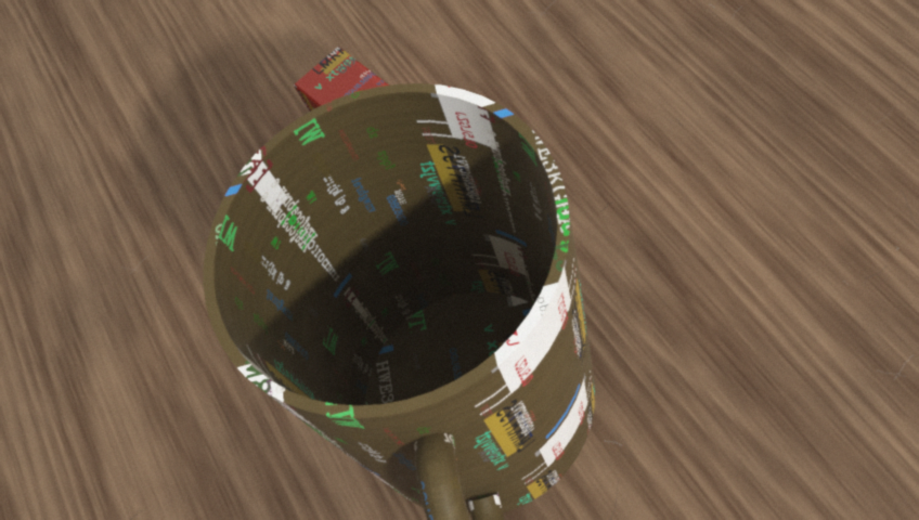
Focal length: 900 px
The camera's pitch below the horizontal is 60 deg.
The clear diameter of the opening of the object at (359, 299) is 90 millimeters.
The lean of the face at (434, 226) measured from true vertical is 2 deg.
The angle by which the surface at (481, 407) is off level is 89 deg.
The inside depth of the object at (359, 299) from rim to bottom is 121 millimeters.
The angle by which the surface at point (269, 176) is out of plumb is 1 deg.
